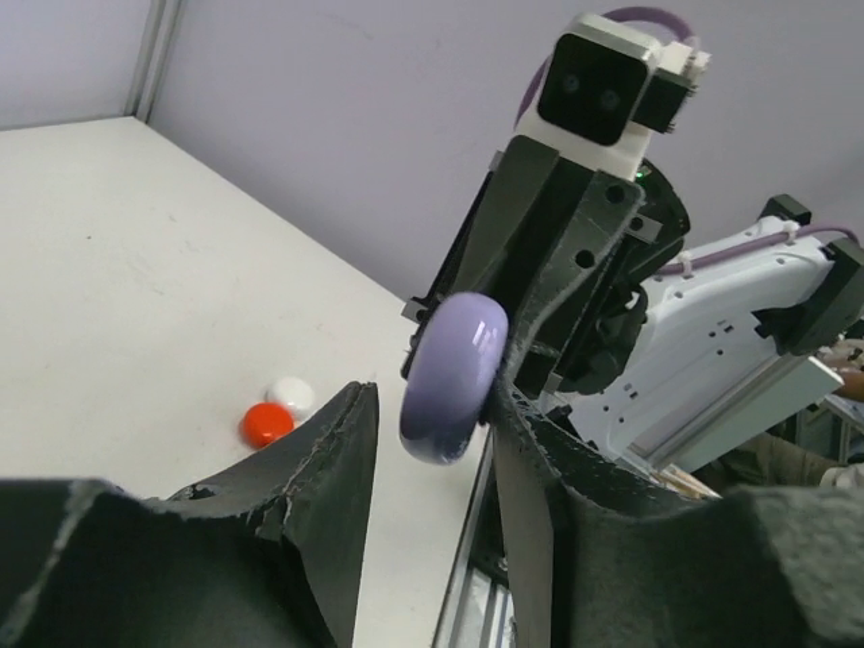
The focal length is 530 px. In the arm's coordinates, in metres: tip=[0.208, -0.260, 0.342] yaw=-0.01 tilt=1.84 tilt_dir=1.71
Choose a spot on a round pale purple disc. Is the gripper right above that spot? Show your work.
Round pale purple disc: at (461, 350)
Where the gripper would land: (432, 393)
Offset right in the image ≈ -0.004 m
Offset up in the image ≈ -0.007 m, after correcting for the viewing angle (in raw pixels, the point is above the landing spot)
Image right, in the arm's axes = (cos(yaw), sin(yaw)) = (cos(-0.01), sin(-0.01)) = (1.000, -0.010)
Image up, in the arm's axes = (-sin(yaw), cos(yaw)) = (0.010, 1.000)
Move = offset right · image right + offset up · image up = -0.004 · (1.000, -0.010) + (-0.007) · (0.010, 1.000) = (-0.004, -0.007) m
Goal = tip + move = (0.208, -0.260) + (-0.004, -0.007) = (0.204, -0.267) m
Length of the move = √((-0.004)² + (-0.007)²) = 0.008 m
Lined up (within 0.02 m)? 0.008 < 0.02, so yes
